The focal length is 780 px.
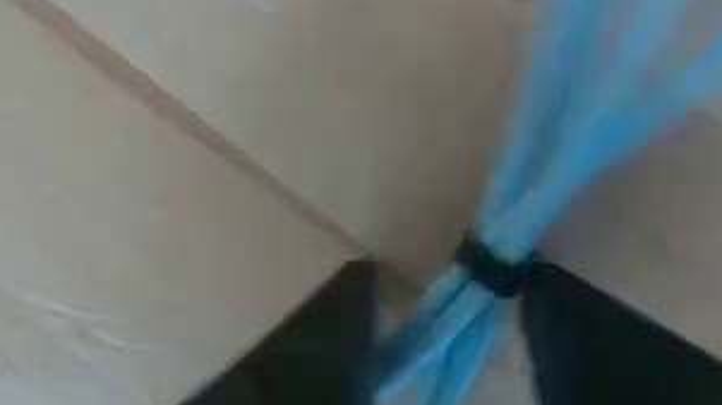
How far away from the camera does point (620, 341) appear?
0.080 m

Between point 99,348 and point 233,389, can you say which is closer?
point 233,389

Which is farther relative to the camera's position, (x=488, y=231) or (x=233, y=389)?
(x=488, y=231)

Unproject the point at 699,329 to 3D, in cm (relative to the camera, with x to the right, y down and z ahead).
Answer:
(4.4, 1.7, 10.2)

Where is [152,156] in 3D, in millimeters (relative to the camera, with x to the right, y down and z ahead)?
(-26, -6, 99)

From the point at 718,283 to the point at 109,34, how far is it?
82 millimetres

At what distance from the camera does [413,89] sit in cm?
9.5

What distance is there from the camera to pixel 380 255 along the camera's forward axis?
102 mm

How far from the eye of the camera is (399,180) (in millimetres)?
99

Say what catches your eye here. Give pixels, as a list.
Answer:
- light-blue cable (620, 85)

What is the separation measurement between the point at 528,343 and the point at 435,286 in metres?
0.015

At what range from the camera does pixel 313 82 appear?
95 mm

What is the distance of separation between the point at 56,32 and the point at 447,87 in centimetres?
4.8

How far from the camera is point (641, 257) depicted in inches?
3.82

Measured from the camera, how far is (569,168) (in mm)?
92

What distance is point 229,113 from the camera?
0.097 meters
